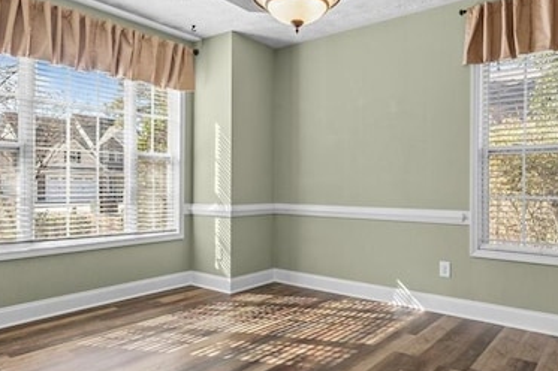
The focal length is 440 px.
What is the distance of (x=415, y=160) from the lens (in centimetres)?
397

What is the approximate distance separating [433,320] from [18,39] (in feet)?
12.9

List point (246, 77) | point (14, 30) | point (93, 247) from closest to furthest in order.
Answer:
point (14, 30)
point (93, 247)
point (246, 77)

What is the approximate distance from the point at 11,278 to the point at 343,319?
2.64m

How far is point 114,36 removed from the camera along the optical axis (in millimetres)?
3979

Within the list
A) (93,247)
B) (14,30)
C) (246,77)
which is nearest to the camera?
(14,30)

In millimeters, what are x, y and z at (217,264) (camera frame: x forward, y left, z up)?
(4649, 645, -827)

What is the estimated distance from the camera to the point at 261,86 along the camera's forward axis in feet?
16.0

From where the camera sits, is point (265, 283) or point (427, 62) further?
point (265, 283)

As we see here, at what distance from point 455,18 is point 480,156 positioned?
47.6 inches

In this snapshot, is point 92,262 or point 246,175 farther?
point 246,175

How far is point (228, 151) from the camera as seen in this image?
4.57 meters

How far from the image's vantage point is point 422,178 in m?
3.92

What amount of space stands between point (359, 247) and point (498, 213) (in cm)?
134

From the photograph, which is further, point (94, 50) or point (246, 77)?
point (246, 77)

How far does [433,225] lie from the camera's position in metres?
3.85

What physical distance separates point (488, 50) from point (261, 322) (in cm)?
286

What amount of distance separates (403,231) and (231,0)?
8.44ft

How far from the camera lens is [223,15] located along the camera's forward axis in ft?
13.5

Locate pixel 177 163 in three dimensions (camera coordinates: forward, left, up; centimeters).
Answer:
(474, 109, 24)

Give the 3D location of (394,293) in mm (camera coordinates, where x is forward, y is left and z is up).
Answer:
(4086, -1084, -1015)

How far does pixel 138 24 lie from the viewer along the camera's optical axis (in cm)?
424

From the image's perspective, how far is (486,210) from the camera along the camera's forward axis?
3.60m
